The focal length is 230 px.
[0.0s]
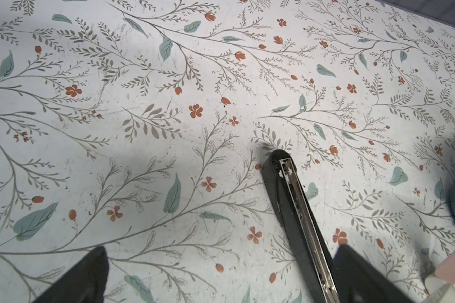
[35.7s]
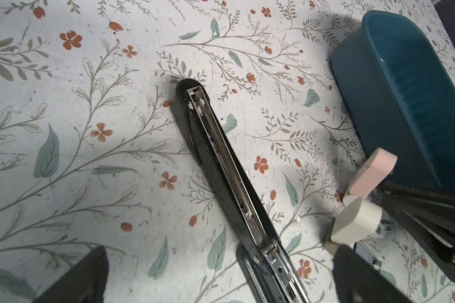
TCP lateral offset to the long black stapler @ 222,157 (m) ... 0.003 right
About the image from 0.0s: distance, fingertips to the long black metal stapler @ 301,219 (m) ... 0.137
